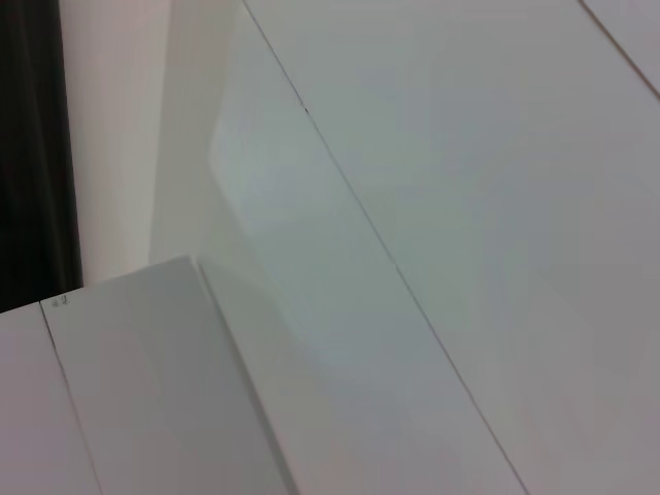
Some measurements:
| camera proximity the point at (351, 404) vs the point at (410, 113) | point at (410, 113) |
| camera depth of the point at (133, 322) (cm) | 147 |
| the point at (11, 211) vs the point at (258, 289) nearer | point at (258, 289) |
| the point at (76, 285) vs the point at (299, 269) depth delta (cm) | 246 |
| the point at (351, 404) to the point at (410, 113) dist (cm) | 47 |
